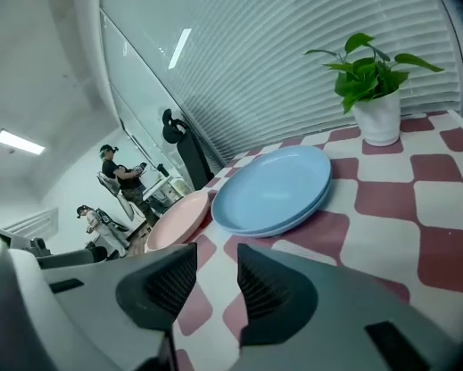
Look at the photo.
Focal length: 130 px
Pixel column 320, row 82 and the blue plate near column 271, row 187: distance?
33.3 cm

How far off is the blue plate near column 271, row 187 from whoever took this picture?
29.3 cm

How far is pixel column 164, row 65 from me, looking through this camera?
52.5 cm

Which one is more in the foreground, pixel column 138, row 129 or pixel column 168, row 71?
pixel column 168, row 71

Identify the one closer to the camera: pixel column 130, row 235 or pixel column 320, row 82.
pixel column 320, row 82

What's the distance to pixel column 282, row 197 from the camera position?
25.7 cm

How far is pixel column 222, row 121 from me, looking through this camera?
63.7 cm

Distance, pixel column 282, row 197 to pixel column 168, row 71?
84.7 cm

